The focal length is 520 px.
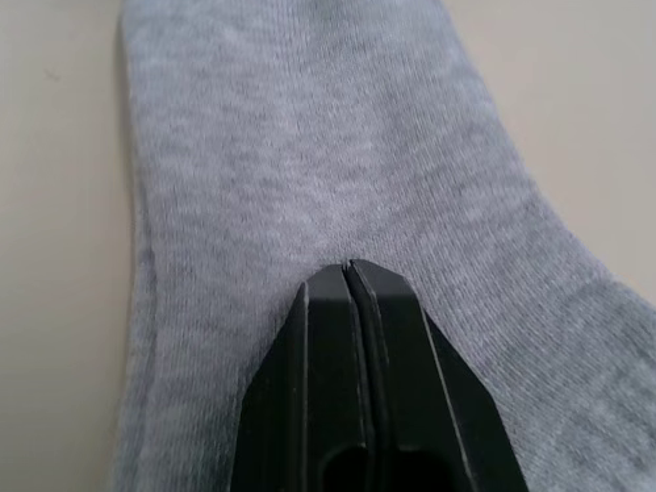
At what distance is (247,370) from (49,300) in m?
0.042

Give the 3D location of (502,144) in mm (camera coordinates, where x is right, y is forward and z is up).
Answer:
(36, 106, 21)

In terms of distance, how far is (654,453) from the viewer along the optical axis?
0.074 metres

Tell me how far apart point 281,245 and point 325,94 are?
1.58 inches

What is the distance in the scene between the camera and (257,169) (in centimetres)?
10.1

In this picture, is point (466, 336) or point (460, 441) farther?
point (466, 336)

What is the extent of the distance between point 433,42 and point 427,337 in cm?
7.7

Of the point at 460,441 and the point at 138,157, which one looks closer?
the point at 460,441

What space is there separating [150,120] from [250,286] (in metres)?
0.040

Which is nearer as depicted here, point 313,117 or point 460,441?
point 460,441

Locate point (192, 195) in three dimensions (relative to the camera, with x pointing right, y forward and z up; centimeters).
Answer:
(-2.5, 9.2, 0.9)

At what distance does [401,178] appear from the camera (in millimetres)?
105

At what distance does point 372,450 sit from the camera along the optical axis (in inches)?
2.23

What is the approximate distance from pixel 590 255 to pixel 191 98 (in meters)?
0.083

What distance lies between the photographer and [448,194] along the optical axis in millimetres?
102

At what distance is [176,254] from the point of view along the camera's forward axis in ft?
0.282

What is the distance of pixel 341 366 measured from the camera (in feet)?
0.208

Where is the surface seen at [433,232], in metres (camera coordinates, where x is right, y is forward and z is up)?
(0.020, 0.099, 0.003)

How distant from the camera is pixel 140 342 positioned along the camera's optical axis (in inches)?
3.16

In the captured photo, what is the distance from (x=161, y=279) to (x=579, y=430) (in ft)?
0.226

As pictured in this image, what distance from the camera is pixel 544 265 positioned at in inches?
3.66
